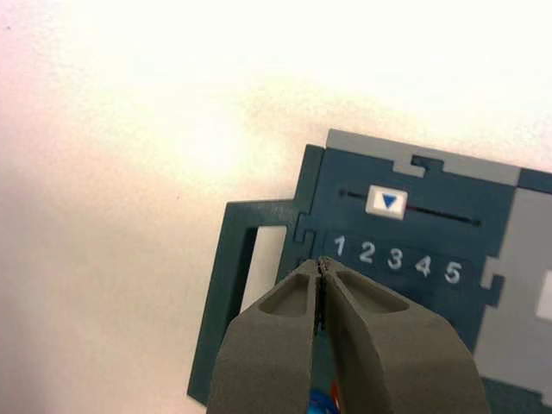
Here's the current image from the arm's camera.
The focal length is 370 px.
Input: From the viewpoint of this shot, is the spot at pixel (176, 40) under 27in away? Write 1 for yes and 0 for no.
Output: 1
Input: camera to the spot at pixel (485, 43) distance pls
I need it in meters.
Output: 0.261m
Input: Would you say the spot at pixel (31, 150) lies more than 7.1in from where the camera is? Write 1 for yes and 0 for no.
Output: 1
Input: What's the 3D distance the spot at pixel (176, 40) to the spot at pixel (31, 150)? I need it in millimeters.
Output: 165mm
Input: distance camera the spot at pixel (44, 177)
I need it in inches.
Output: 13.3in
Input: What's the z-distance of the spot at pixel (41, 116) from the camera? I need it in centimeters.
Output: 33.8cm
